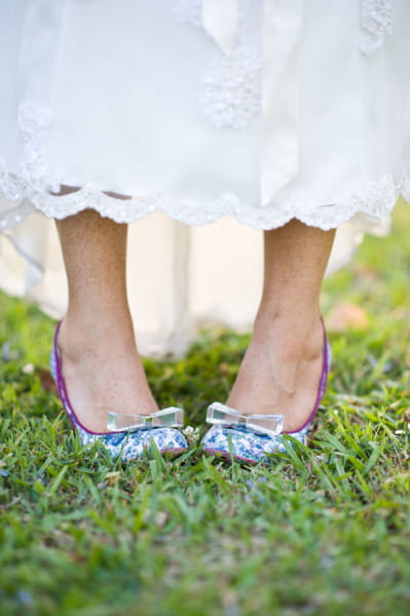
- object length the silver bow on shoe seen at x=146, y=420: 7.9 cm
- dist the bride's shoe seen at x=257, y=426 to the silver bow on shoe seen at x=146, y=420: 11.4 cm
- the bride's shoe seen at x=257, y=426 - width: 7.4 cm
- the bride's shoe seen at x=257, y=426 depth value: 92.2 cm
